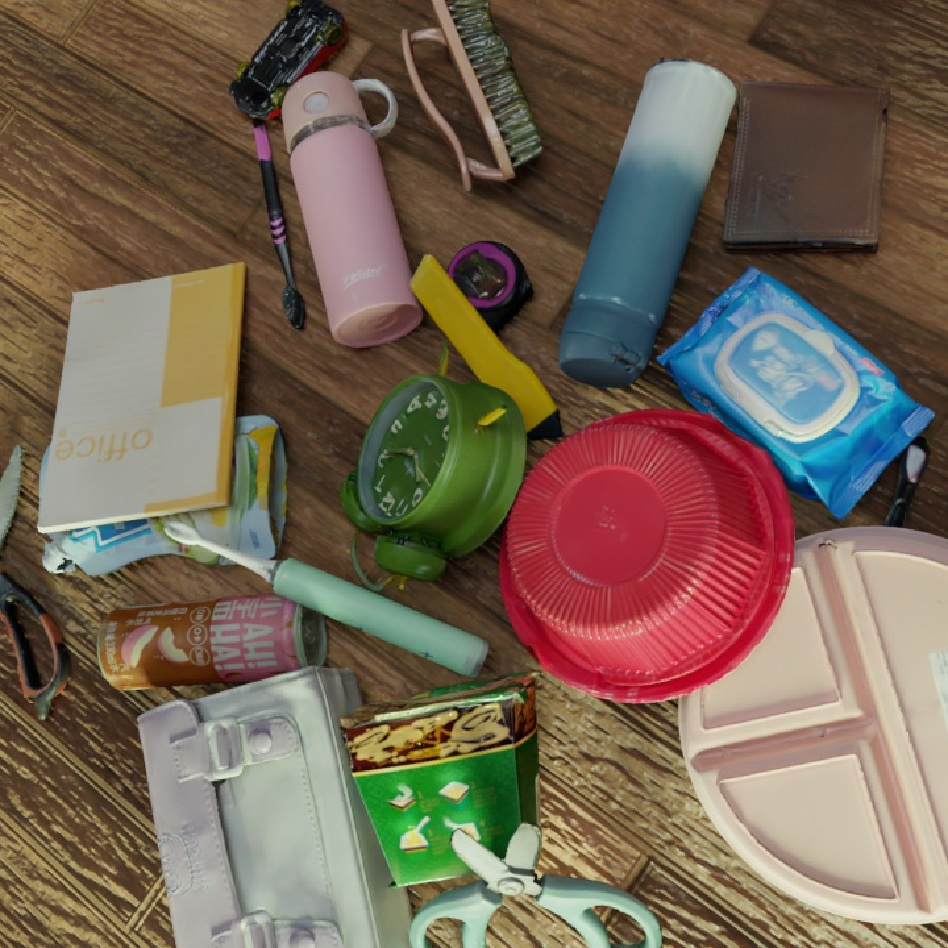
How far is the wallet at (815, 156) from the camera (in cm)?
80.8
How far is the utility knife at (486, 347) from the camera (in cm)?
81.8
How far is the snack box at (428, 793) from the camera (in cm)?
73.3
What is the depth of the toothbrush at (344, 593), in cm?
77.7
